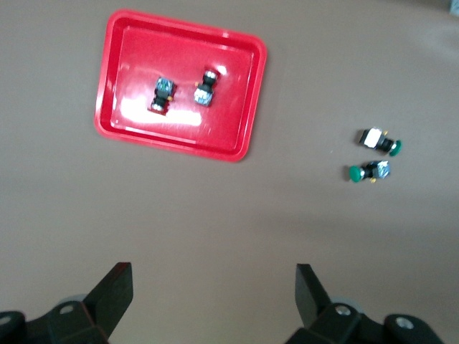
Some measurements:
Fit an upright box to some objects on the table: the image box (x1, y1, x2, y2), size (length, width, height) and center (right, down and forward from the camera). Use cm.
- red plastic tray: [95, 10, 267, 161]; [33.1, 26.2, 3.0]; [-10.5, -17.8, 59.7] cm

